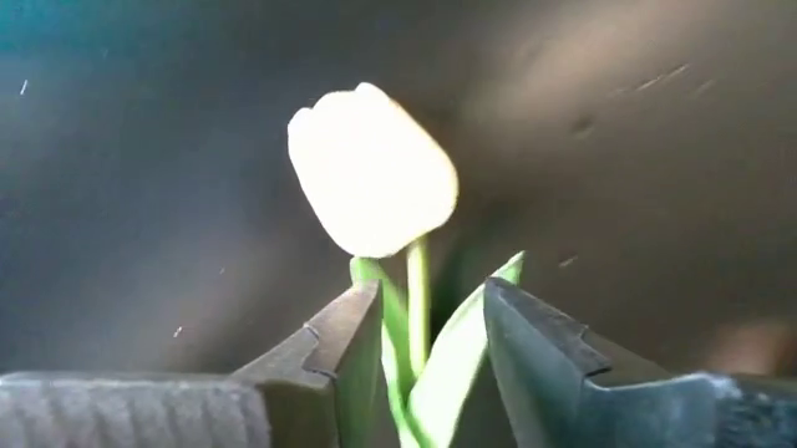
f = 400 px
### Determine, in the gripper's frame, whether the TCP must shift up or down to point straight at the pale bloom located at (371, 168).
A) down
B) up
B) up

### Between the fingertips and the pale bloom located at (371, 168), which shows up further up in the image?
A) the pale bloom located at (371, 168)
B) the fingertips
A) the pale bloom located at (371, 168)

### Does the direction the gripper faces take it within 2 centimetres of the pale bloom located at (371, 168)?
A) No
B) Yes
A) No

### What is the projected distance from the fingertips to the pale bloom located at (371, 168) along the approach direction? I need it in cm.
1.3 centimetres.

